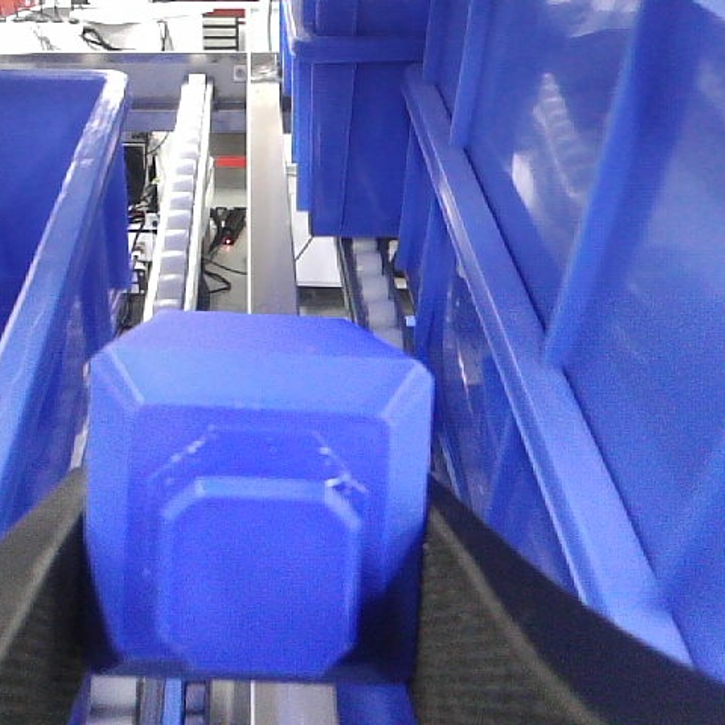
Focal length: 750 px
The physical width of the blue block at pixel [257, 449] comes out to 4.3 cm.
Seen from the camera, the blue block at pixel [257, 449] lies at a depth of 8.9 cm.
In the real scene, the blue block at pixel [257, 449] and the big blue bin at pixel [351, 52] are separated by 51.5 cm, point to point.
